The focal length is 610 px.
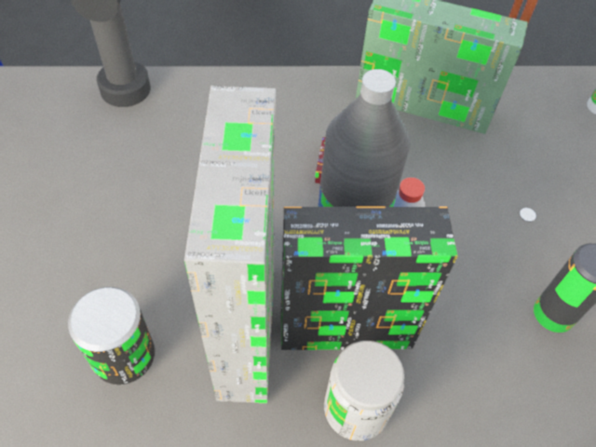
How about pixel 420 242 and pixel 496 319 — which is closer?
pixel 420 242

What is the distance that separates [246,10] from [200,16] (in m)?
0.17

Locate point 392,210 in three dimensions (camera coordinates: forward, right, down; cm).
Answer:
(59.2, 9.2, -1.2)

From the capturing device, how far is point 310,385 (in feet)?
2.35

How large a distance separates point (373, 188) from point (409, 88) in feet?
1.19

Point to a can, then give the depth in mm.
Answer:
(112,335), 625 mm

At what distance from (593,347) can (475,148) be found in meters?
0.34

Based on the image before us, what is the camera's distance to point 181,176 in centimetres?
88.6

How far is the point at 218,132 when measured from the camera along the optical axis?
511mm

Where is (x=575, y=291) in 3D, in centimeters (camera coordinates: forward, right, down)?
(68.5, 31.4, 7.6)

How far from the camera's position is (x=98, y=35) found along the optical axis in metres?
0.87

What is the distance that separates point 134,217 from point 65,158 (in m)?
0.16

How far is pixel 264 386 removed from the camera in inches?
25.89

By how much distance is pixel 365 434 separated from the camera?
657 mm

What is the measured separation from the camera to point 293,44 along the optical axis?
216.7 centimetres

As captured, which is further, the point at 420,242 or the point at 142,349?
the point at 142,349

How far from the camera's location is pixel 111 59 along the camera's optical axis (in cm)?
89.7

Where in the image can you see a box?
(442,59)

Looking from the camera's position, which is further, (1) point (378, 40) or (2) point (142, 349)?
(1) point (378, 40)
